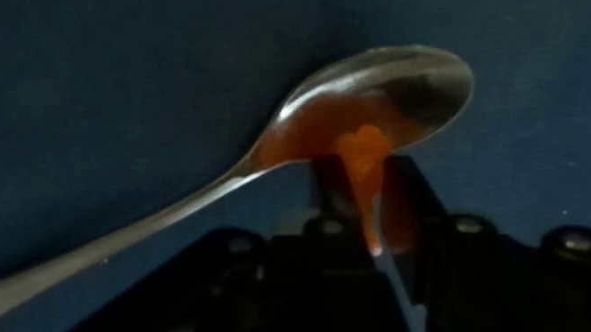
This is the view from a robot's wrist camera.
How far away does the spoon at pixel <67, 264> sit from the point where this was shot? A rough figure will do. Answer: Maybe 0.18 m.
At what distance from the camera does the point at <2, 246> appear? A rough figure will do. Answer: Estimated at 0.17 m.
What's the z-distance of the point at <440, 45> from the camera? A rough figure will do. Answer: Approximately 0.18 m.
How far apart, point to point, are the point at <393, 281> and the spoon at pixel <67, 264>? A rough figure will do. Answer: They're about 0.10 m apart.
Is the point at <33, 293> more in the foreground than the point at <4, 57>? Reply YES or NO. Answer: NO
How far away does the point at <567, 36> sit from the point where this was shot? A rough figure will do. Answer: The depth is 0.19 m.
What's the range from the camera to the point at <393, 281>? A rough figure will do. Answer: I'd estimate 0.21 m.
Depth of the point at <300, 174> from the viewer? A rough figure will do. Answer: The depth is 0.19 m.
